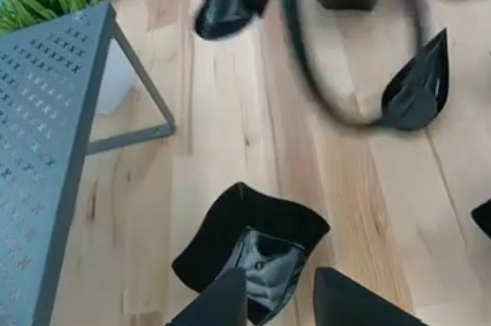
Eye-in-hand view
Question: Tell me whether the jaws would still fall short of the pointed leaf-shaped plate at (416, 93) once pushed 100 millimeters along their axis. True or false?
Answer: true

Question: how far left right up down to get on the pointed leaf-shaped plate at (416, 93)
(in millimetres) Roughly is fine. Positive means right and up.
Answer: (129, 26)

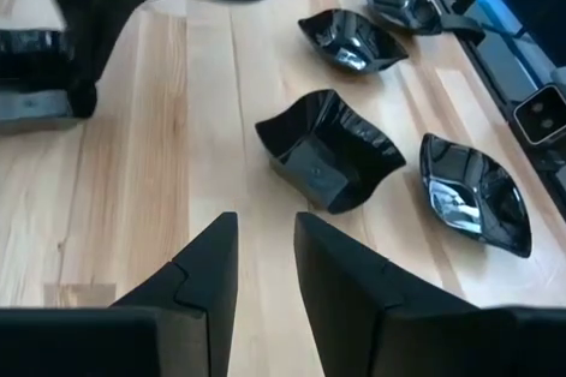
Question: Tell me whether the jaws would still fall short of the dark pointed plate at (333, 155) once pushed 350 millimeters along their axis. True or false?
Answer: false

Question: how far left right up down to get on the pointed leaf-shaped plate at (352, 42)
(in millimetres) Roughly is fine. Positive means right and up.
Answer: (102, 39)

